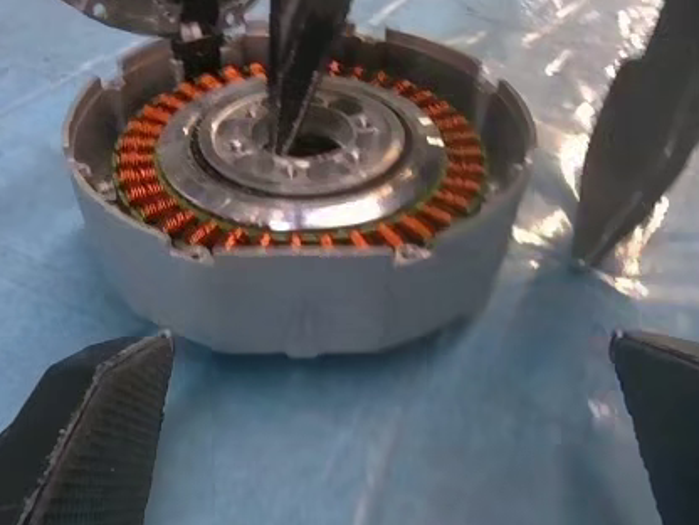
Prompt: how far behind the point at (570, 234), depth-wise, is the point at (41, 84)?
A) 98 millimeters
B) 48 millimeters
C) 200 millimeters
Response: B

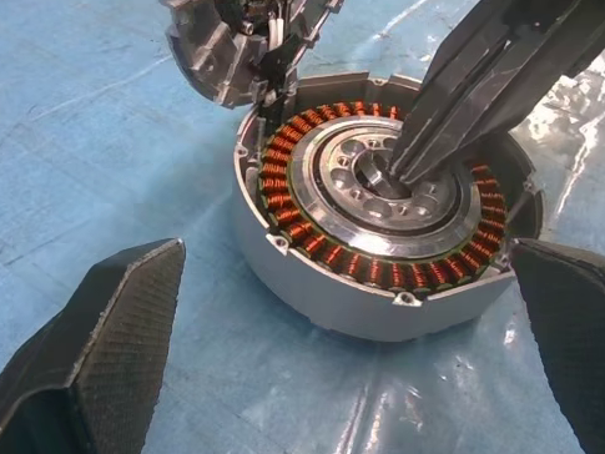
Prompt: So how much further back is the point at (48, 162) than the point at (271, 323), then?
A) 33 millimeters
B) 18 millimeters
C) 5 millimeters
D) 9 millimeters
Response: A

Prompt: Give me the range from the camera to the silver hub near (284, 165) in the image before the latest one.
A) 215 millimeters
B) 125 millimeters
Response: B

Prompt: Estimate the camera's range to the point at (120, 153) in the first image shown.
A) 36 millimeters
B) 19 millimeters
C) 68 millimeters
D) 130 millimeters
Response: D

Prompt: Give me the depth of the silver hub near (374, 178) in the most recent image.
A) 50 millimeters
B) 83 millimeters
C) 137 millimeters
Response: C

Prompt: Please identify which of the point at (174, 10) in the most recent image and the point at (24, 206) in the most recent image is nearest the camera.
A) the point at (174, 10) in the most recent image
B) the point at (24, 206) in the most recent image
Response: A

